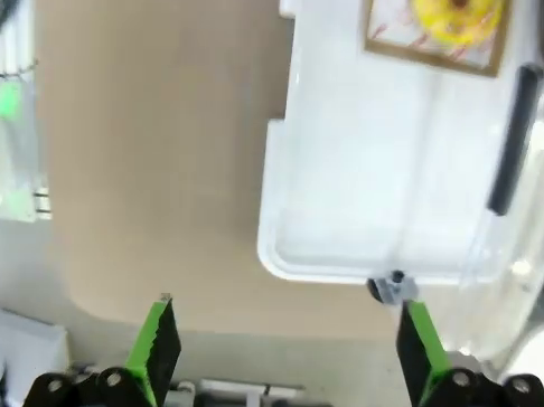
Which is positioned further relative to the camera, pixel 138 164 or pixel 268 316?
pixel 268 316

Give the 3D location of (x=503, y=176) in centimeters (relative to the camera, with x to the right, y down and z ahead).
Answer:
(13.7, -1.6, 21.4)

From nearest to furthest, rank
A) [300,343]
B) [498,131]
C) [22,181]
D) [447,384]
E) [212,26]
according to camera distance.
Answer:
1. [447,384]
2. [212,26]
3. [498,131]
4. [22,181]
5. [300,343]

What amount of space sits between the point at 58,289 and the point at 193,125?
1.591 metres

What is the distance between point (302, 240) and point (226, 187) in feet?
0.343

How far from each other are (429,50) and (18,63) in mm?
553

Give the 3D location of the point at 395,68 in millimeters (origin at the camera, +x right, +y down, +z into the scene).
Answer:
(121, -132, 369)

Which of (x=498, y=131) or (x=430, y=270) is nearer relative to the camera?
(x=498, y=131)

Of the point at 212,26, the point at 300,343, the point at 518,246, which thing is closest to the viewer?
the point at 212,26

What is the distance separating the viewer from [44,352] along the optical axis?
156.4 cm

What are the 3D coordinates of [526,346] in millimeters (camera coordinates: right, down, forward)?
(451, 255, 591)

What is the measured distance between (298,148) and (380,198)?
0.106 m

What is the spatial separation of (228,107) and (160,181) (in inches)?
4.37

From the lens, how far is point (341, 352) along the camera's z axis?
1815 mm

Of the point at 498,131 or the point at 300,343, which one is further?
the point at 300,343

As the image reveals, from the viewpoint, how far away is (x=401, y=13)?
344mm

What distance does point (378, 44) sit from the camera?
35.6 centimetres

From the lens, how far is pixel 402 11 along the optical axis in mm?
343

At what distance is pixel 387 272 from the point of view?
457mm

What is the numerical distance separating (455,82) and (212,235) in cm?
31.2

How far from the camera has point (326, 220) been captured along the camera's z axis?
443mm

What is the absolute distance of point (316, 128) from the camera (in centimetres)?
39.8

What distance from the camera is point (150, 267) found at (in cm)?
47.9
